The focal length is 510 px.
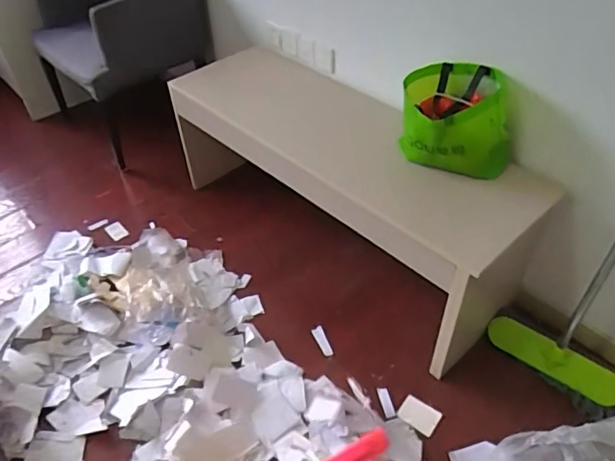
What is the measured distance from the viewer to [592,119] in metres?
1.236

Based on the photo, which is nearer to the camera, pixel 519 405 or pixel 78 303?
pixel 519 405

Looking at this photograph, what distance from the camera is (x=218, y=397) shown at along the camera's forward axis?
1.430 m

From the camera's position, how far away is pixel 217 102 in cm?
179.9

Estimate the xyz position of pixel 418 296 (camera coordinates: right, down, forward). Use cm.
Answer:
(29.6, 17.7, 136.4)

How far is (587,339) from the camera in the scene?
1.461 meters

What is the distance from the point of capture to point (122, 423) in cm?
140.2

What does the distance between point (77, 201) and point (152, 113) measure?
0.500 meters

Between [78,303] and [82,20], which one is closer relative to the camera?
[78,303]

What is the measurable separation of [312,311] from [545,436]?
2.407 feet

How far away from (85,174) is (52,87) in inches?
24.90

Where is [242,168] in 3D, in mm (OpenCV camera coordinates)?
(-266, -252, 2086)

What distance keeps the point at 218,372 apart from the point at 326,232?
1.750ft

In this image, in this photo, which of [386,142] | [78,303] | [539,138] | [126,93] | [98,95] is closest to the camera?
[539,138]

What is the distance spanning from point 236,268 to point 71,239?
26.31 inches

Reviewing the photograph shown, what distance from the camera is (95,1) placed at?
77.12 inches

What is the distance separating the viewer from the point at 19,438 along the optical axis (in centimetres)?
137.4

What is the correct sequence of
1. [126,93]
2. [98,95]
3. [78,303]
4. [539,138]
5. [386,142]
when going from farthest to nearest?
[126,93] → [98,95] → [78,303] → [386,142] → [539,138]

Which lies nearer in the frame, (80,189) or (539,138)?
(539,138)

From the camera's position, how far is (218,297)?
1773mm

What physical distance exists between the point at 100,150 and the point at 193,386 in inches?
57.12

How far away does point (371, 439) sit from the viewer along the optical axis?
1.048 m

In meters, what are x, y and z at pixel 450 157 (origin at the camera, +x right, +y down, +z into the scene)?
(0.365, -0.187, 1.308)
